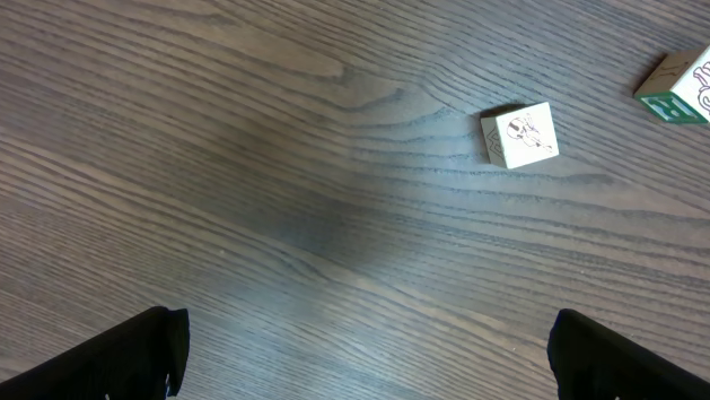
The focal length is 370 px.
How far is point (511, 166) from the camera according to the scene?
0.679 feet

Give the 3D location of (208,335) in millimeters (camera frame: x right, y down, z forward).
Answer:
(-106, 98, 264)

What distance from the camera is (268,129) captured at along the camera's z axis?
0.775 ft

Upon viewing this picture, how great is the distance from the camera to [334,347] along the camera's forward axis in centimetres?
26.3

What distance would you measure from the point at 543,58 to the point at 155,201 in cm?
26.7

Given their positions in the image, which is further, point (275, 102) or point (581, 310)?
point (581, 310)

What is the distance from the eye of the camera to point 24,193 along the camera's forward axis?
0.815 feet

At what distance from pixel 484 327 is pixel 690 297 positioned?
14.1 centimetres

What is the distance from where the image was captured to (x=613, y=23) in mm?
219

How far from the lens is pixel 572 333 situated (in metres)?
0.085

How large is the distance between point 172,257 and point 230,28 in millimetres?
157

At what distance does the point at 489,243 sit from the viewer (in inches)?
9.70

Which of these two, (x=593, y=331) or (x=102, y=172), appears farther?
(x=102, y=172)

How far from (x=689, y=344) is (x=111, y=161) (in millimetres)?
417

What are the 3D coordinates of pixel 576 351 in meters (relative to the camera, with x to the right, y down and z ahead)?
(0.050, 0.035, 0.083)

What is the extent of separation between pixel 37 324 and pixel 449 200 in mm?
311

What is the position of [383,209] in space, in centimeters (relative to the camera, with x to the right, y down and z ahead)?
(1.9, 0.6, 24.4)

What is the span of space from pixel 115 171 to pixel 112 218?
1.31 inches

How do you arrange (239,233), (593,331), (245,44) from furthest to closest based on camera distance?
(239,233) > (245,44) > (593,331)

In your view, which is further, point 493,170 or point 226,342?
point 226,342

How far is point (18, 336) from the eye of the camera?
0.883 feet

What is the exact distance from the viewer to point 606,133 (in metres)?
0.231

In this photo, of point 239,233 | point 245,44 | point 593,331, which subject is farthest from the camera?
point 239,233
